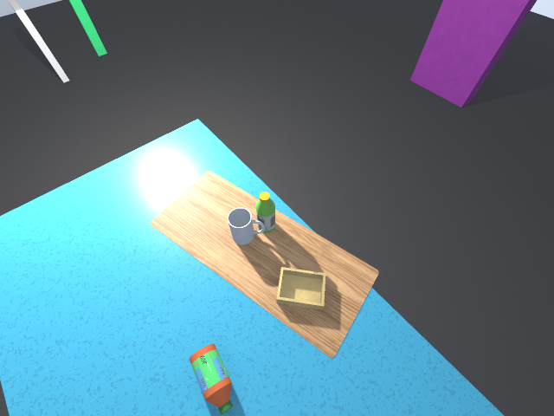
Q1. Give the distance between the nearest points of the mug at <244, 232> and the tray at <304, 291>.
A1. approx. 5 in

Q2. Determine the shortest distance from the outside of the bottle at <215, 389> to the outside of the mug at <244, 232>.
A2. approx. 11 in

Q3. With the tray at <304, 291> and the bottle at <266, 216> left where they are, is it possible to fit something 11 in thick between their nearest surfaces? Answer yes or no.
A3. no

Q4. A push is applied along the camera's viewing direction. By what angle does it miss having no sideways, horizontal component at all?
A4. approx. 34°

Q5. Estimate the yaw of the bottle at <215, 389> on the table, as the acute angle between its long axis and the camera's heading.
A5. approx. 31°

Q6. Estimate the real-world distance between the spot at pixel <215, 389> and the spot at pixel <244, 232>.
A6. approx. 15 in

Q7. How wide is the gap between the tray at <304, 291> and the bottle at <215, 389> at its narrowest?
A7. approx. 7 in

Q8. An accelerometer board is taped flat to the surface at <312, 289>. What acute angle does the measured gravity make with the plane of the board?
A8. approx. 90°

